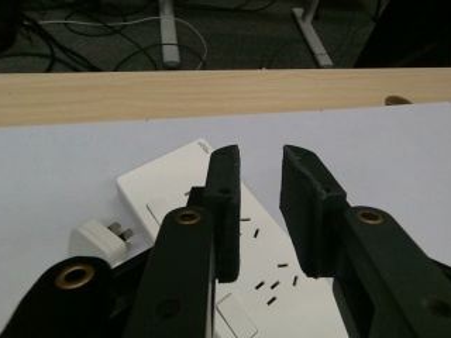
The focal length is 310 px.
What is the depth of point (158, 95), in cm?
35.9
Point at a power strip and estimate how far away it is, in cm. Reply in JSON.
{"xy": [278, 303], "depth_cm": 20.8}
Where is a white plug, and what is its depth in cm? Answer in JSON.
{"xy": [95, 240], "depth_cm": 19.8}
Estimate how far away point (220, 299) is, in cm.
20.2
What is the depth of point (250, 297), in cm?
20.6
